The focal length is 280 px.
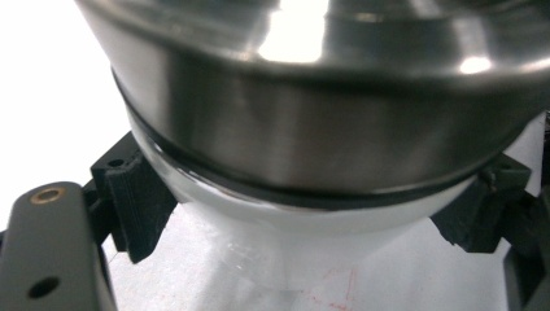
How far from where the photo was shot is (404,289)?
146mm

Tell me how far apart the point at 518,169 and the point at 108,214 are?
0.11m

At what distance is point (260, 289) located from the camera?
0.14 meters

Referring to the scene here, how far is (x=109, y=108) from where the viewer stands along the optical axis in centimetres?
19.8

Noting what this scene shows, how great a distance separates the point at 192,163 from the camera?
73mm

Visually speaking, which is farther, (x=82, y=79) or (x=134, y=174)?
(x=82, y=79)

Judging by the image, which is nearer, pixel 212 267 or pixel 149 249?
pixel 149 249

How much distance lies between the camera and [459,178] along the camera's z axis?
3.05 inches

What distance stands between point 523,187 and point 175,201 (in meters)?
0.10

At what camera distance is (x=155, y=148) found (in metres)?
0.08

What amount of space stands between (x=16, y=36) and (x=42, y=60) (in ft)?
0.13

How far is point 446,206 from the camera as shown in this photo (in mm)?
86

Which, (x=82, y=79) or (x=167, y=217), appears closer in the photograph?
(x=167, y=217)

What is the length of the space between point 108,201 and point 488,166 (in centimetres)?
10.2

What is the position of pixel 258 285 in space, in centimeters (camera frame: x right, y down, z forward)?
(-0.8, 6.7, 14.4)

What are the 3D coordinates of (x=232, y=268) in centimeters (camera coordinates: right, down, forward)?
(-2.2, 6.0, 14.8)

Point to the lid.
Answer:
(337, 141)

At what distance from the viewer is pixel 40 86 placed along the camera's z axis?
0.677 feet
